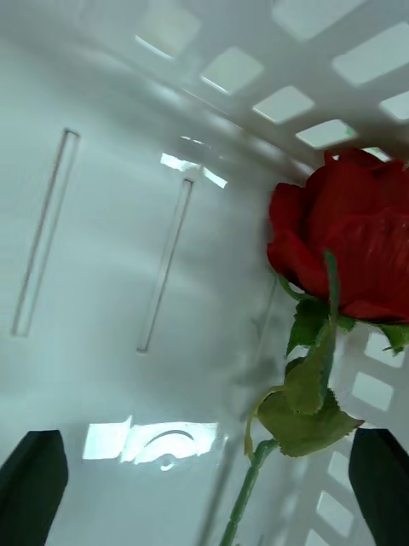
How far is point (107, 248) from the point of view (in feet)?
0.414

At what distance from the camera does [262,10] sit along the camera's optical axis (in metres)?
0.083

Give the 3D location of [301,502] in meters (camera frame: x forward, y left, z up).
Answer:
(0.200, -0.061, -0.138)

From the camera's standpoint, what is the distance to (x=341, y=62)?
0.096 meters

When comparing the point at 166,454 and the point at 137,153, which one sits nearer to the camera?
the point at 137,153

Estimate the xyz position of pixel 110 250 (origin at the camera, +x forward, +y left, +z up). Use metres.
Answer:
(0.127, 0.034, 0.009)

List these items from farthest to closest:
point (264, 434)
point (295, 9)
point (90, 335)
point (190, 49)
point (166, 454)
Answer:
point (264, 434) → point (166, 454) → point (90, 335) → point (190, 49) → point (295, 9)

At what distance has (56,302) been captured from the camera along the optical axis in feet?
0.396

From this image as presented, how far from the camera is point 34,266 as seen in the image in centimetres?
11.5

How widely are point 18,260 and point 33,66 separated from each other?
0.207ft

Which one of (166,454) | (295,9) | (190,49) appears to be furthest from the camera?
(166,454)

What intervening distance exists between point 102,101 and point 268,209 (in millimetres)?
84

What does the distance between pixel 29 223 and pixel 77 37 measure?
0.207ft

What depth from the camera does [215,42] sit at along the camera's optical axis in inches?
3.93

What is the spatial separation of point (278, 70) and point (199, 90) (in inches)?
1.23

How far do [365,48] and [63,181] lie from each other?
99 mm

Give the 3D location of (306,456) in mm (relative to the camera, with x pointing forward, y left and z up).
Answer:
(200, -64, -110)

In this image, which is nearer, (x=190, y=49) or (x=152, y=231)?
(x=190, y=49)

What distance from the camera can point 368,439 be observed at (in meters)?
0.093

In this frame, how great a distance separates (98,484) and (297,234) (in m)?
0.135

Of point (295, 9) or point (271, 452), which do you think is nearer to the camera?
point (295, 9)

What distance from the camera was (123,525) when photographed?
149 mm

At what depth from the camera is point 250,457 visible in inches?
6.85
